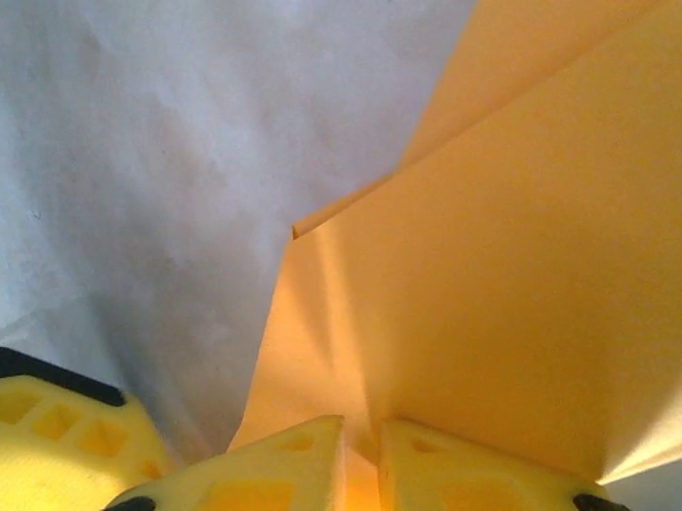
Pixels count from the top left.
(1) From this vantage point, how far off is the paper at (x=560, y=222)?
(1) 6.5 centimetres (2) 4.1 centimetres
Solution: 1
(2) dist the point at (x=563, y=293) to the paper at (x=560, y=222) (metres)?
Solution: 0.009 metres.
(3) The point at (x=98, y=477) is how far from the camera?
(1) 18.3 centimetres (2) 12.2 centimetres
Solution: 2
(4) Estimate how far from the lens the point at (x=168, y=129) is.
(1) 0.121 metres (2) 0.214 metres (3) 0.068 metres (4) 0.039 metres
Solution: 1
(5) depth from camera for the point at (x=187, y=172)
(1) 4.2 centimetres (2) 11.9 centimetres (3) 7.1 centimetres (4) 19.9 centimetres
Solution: 2
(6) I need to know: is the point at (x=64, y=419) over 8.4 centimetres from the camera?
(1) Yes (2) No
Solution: 1
